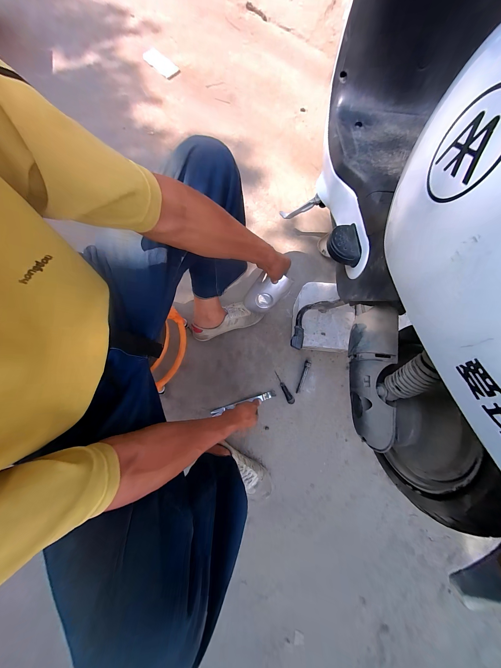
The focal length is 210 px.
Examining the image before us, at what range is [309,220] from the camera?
917 mm

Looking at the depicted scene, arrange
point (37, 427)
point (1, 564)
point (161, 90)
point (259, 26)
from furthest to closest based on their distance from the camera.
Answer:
point (259, 26) > point (161, 90) > point (37, 427) > point (1, 564)

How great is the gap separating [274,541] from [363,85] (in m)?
1.32

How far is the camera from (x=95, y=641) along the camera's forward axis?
22.5 centimetres

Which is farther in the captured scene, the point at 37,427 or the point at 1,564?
the point at 37,427

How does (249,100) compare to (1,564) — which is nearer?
(1,564)

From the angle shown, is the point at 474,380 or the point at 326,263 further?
the point at 326,263

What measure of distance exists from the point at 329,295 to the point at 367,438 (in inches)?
18.42

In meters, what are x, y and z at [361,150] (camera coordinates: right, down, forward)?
(0.280, -0.463, 0.539)

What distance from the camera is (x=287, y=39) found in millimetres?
1109

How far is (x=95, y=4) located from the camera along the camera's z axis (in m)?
1.01

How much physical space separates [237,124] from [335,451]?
143.1cm

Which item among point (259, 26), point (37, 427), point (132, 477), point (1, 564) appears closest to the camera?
point (1, 564)

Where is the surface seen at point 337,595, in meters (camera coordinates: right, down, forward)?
(0.262, 0.791, 0.646)

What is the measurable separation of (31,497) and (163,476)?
0.16m

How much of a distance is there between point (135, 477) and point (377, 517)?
0.78 metres

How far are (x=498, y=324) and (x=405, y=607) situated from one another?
0.97 metres

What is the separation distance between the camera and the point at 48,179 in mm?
190

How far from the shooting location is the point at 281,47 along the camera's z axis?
109.2 cm

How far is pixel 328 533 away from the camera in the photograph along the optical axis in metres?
0.67

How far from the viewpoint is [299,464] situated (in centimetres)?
71.4

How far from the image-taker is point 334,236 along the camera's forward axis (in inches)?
19.98

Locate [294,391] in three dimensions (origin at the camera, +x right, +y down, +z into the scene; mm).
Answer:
(154, 203, 757)
